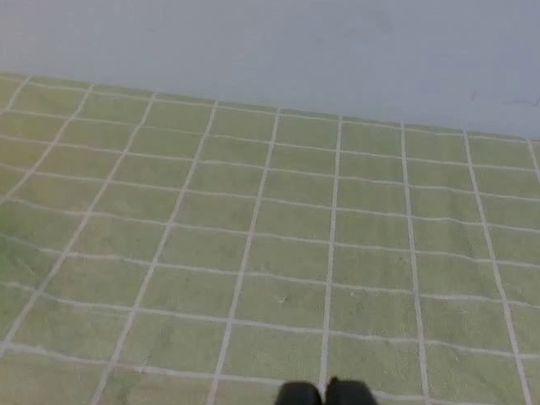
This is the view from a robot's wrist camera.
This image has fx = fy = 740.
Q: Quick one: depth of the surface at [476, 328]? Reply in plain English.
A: Roughly 0.383 meters.
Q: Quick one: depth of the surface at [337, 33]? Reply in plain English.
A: Roughly 0.578 meters.
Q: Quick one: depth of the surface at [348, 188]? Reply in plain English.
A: Roughly 0.506 meters.
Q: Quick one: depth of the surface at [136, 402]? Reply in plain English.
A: Roughly 0.322 meters.
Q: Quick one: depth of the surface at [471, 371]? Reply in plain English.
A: Roughly 0.353 meters.
